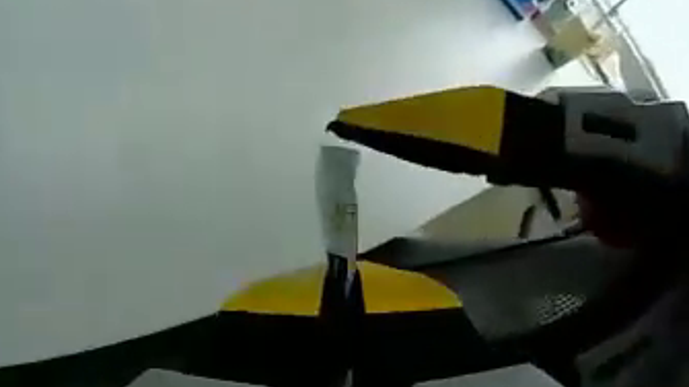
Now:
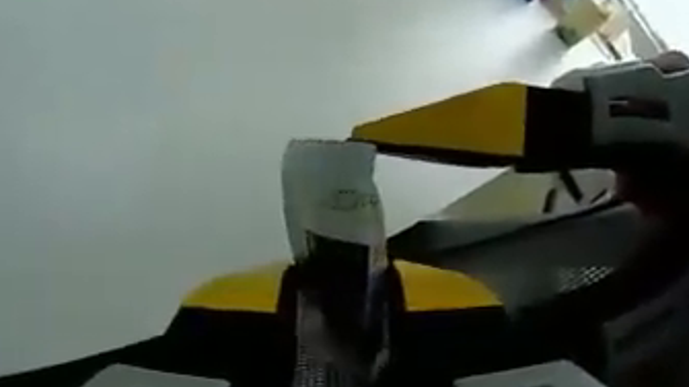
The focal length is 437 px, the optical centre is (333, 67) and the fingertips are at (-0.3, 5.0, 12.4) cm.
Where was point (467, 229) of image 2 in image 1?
[443, 248]
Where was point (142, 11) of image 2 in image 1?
[136, 17]
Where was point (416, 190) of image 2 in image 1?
[395, 202]
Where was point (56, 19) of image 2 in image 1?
[52, 21]
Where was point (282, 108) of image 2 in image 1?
[273, 114]
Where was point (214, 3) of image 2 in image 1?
[207, 11]
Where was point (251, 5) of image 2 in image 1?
[244, 14]
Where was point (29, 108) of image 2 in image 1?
[24, 108]
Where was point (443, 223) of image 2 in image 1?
[419, 241]
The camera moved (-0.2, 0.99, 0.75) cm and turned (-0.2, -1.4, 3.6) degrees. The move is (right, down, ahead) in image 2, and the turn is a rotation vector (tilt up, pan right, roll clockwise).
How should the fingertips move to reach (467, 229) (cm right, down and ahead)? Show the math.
In image 1: (443, 248)
Lens distortion: too large to triangulate
Depth by eye ~ 26.7 cm
Right of the camera ~ 8.9 cm
Down from the camera ~ 10.8 cm
Offset = (right, down, depth) - fingertips = (8.9, 10.8, 26.7) - (-0.3, 5.0, 12.4) = (9.2, 5.8, 14.3) cm
Between the fingers? no
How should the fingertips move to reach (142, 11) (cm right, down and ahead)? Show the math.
In image 1: (136, 17)
Lens distortion: too large to triangulate
Depth by eye ~ 26.2 cm
Right of the camera ~ -12.4 cm
Down from the camera ~ -3.6 cm
Offset = (right, down, depth) - fingertips = (-12.4, -3.6, 26.2) - (-0.3, 5.0, 12.4) = (-12.1, -8.6, 13.8) cm
Between the fingers? no
